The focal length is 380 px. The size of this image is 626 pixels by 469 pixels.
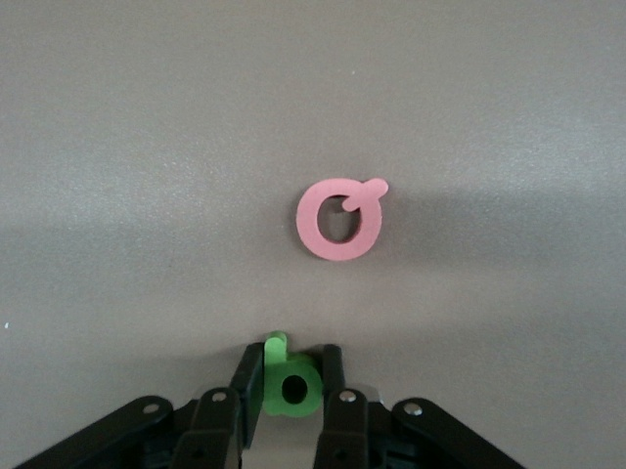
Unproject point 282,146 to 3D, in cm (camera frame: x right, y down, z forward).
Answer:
(-1.4, -3.8, 15.4)

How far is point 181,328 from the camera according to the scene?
0.527ft

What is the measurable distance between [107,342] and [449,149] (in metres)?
0.17

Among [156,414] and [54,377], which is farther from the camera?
[54,377]

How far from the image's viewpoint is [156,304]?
0.16m

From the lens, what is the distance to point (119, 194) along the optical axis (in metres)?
0.16

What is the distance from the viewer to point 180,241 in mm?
158

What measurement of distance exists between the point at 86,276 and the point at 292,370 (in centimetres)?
9.6

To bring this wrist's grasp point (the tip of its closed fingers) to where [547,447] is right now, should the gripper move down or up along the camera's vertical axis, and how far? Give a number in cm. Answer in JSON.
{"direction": "down", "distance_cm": 2.8}

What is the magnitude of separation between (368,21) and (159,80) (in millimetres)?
88

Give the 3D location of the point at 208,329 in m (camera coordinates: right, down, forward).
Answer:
(-0.045, 0.039, 0.160)

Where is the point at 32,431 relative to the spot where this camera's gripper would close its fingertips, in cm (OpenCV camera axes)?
(-11.4, 2.2, 0.1)

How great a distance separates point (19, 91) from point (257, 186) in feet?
0.35

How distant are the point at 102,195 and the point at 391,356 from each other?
0.455ft

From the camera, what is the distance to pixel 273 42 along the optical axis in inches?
5.98

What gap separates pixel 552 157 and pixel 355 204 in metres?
0.08

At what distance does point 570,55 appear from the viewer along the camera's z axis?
0.492 ft

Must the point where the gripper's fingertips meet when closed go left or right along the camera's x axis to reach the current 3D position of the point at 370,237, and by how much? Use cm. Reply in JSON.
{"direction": "right", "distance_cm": 3.1}

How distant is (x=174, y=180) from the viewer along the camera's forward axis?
6.15 inches

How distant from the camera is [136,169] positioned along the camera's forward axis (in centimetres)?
15.6

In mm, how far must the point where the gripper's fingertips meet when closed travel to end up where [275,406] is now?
14

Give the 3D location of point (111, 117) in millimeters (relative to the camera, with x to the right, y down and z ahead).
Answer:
(-85, -50, 155)

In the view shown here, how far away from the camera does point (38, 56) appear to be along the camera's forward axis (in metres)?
0.15

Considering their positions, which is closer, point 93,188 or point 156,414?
point 156,414

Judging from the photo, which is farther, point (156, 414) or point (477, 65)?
point (477, 65)
